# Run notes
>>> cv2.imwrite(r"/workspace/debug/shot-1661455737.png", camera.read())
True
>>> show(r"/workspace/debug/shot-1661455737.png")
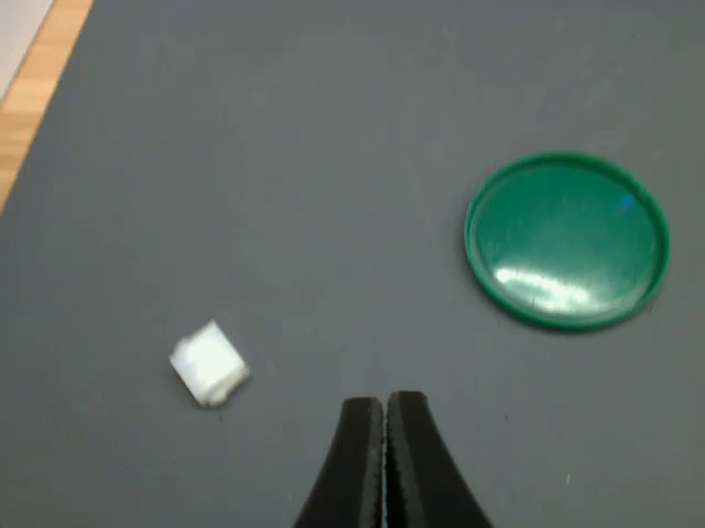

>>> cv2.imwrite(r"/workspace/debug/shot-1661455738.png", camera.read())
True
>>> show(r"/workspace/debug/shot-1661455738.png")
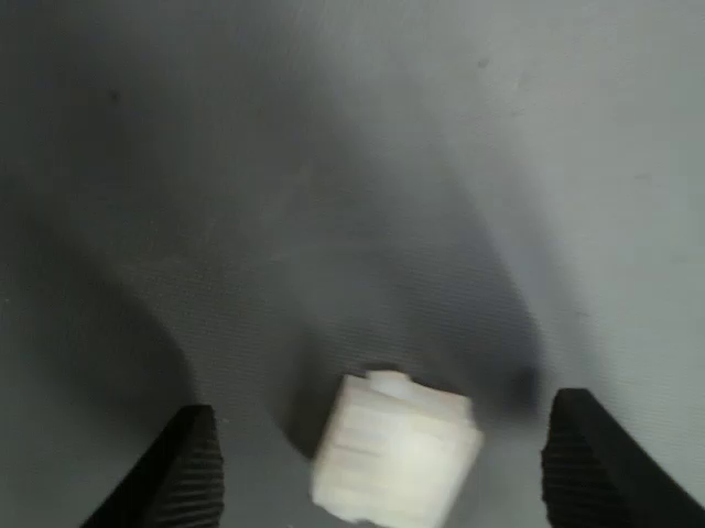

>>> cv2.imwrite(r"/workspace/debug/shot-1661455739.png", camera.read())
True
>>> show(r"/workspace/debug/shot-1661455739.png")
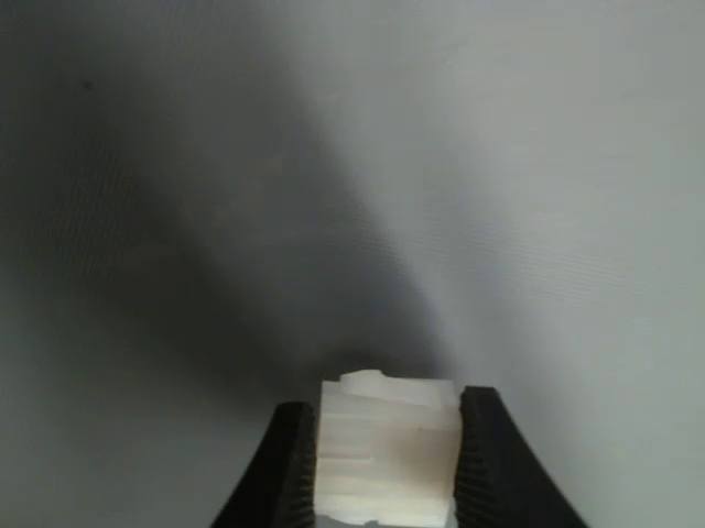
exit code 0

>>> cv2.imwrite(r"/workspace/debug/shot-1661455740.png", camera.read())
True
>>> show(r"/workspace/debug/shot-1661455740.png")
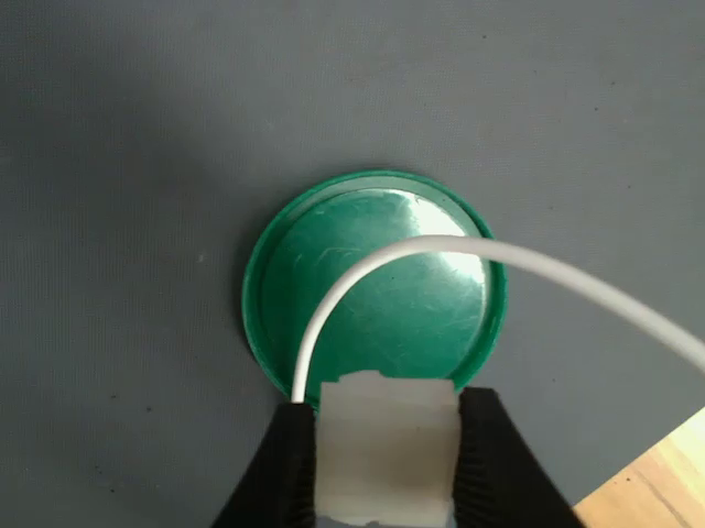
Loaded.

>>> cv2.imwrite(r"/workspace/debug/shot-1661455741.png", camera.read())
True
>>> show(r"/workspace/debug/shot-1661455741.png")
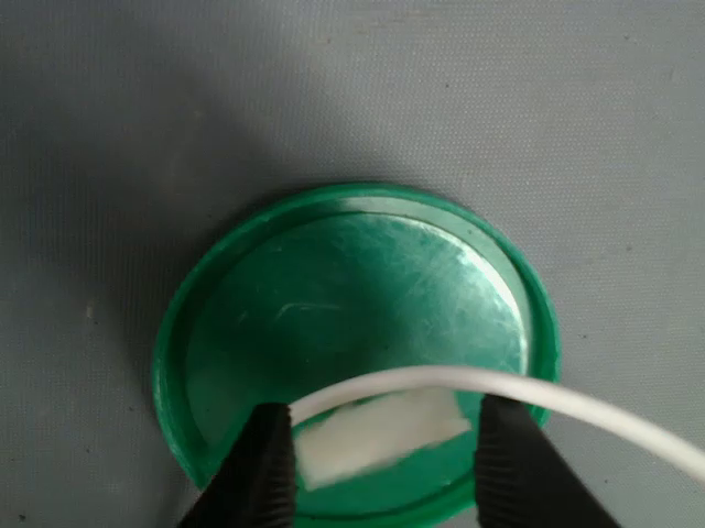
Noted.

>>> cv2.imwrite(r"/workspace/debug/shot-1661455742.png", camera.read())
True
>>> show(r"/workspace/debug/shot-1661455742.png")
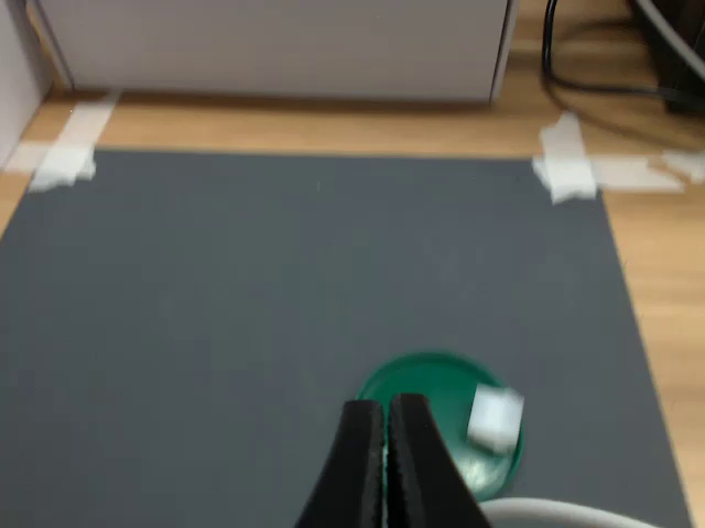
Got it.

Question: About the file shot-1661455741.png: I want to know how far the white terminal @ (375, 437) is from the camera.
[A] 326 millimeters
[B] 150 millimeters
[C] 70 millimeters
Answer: [B] 150 millimeters

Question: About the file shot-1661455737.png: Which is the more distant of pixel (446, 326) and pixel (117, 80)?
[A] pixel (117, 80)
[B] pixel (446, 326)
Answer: [A] pixel (117, 80)

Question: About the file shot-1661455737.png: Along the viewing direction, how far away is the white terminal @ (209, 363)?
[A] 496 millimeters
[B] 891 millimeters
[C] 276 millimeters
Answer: [C] 276 millimeters

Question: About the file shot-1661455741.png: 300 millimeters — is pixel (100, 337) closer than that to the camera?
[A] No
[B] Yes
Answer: [B] Yes

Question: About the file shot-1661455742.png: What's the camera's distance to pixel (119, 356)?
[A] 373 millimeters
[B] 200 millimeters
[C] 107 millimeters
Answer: [A] 373 millimeters

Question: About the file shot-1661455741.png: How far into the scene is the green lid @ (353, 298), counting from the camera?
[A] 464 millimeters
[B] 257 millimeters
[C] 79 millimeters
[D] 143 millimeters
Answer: [D] 143 millimeters

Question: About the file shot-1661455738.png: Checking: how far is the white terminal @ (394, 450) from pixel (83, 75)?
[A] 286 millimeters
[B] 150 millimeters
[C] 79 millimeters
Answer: [C] 79 millimeters

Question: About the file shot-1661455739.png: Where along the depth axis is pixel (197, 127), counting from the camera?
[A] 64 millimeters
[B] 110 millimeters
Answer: [B] 110 millimeters

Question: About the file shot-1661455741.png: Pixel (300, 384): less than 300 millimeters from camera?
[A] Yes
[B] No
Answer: [A] Yes

